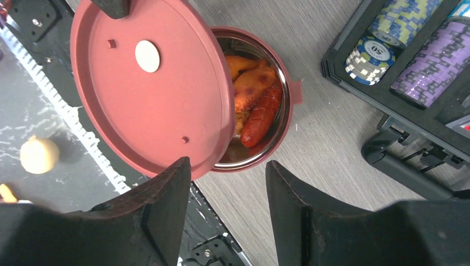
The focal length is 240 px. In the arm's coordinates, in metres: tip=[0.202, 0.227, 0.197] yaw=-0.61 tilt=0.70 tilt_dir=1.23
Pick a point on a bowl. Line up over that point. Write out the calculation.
Bowl: at (247, 159)
Where the gripper would land: (255, 127)
Gap right in the image ≈ -0.003 m
Gap up in the image ≈ -0.027 m
Image right, in the arm's axes = (cos(yaw), sin(yaw)) = (cos(-0.61), sin(-0.61)) = (0.820, -0.573)
Image up, in the arm's axes = (-sin(yaw), cos(yaw)) = (0.573, 0.820)
Move = gap right × image right + gap up × image up = -0.003 × (0.820, -0.573) + (-0.027) × (0.573, 0.820) = (-0.018, -0.020) m
Target = tip + move = (0.202, 0.227) + (-0.018, -0.020) = (0.184, 0.207) m
Distance to move = √((-0.018)² + (-0.020)²) = 0.027 m
Lined up before the move (within 0.02 m)? 0.027 ≥ 0.02, so no
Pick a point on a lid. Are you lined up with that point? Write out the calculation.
Lid: at (152, 74)
Where the gripper would land: (255, 127)
Gap right in the image ≈ -0.058 m
Gap up in the image ≈ 0.057 m
Image right, in the arm's axes = (cos(yaw), sin(yaw)) = (cos(-0.61), sin(-0.61)) = (0.820, -0.573)
Image up, in the arm's axes = (-sin(yaw), cos(yaw)) = (0.573, 0.820)
Move = gap right × image right + gap up × image up = -0.058 × (0.820, -0.573) + 0.057 × (0.573, 0.820) = (-0.015, 0.080) m
Target = tip + move = (0.202, 0.227) + (-0.015, 0.080) = (0.187, 0.307) m
Distance to move = √((-0.015)² + 0.080²) = 0.081 m
Lined up (within 0.02 m)? 0.081 ≥ 0.02, so no
